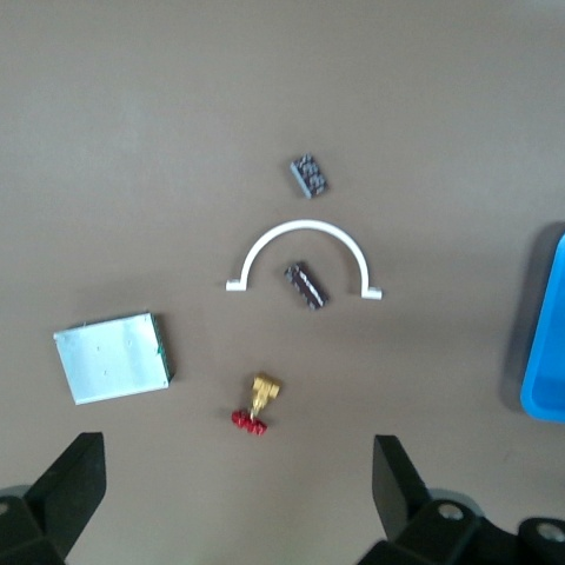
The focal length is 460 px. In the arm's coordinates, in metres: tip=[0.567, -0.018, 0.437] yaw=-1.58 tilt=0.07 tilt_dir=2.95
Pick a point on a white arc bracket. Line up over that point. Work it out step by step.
White arc bracket: at (370, 293)
Spot straight below the gripper: (263, 282)
Offset right in the image ≈ 0.135 m
Offset up in the image ≈ -0.013 m
Image right, in the arm's axes = (cos(yaw), sin(yaw)) = (cos(-1.58), sin(-1.58)) = (-0.009, -1.000)
Image up, in the arm's axes = (-sin(yaw), cos(yaw)) = (1.000, -0.009)
Move = offset right × image right + offset up × image up = 0.135 × (-0.009, -1.000) + (-0.013) × (1.000, -0.009) = (-0.014, -0.135) m
New position = tip + move = (0.567, -0.018) + (-0.014, -0.135) = (0.553, -0.153) m
Length of the move = √((-0.014)² + (-0.135)²) = 0.136 m
Lined up to begin with (within 0.02 m)? 0.136 ≥ 0.02, so no
